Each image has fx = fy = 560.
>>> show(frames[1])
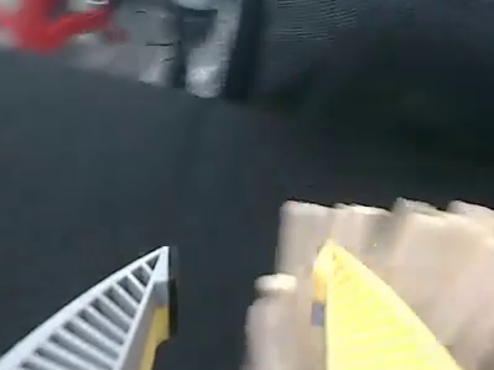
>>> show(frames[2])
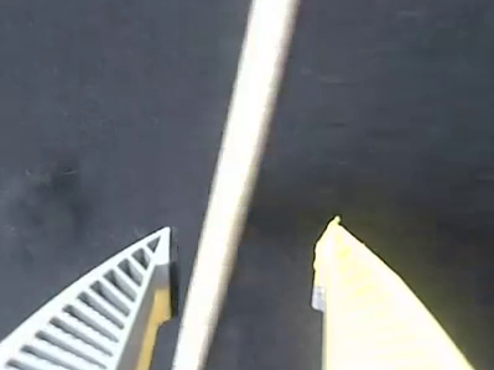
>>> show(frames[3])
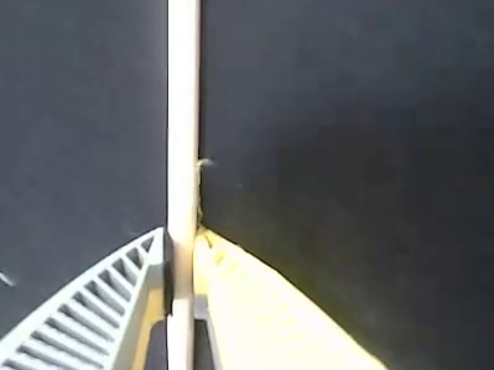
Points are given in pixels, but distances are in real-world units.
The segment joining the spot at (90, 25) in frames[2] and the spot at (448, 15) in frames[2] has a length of 9 centimeters.
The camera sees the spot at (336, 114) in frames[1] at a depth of 63 centimeters.
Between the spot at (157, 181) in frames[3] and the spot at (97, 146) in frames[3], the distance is 2 centimeters.
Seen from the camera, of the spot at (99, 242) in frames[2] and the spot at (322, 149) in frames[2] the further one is the spot at (99, 242) in frames[2].
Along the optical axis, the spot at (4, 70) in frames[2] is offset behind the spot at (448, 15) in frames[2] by 4 centimeters.
